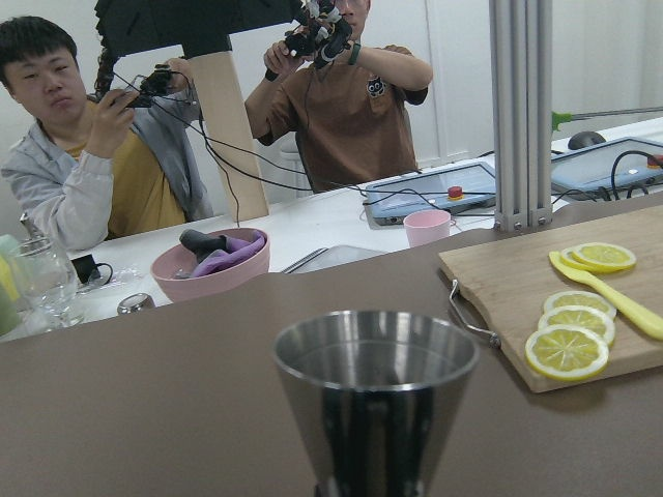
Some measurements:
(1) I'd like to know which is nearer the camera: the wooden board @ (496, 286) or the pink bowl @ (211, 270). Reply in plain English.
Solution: Out of the wooden board @ (496, 286) and the pink bowl @ (211, 270), closest to the camera is the wooden board.
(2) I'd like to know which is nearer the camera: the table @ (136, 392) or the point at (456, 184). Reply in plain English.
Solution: Out of the table @ (136, 392) and the point at (456, 184), closest to the camera is the table @ (136, 392).
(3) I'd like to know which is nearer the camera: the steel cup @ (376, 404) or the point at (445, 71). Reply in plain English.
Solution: Out of the steel cup @ (376, 404) and the point at (445, 71), closest to the camera is the steel cup @ (376, 404).
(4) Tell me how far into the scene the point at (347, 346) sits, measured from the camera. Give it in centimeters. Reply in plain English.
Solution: The distance from the camera to the point at (347, 346) is 20 cm.
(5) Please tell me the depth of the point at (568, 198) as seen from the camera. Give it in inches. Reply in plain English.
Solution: In this image, the depth of the point at (568, 198) is roughly 38 in.
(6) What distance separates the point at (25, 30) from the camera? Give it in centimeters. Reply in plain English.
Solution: From where the picture was taken, the point at (25, 30) is about 107 cm away.
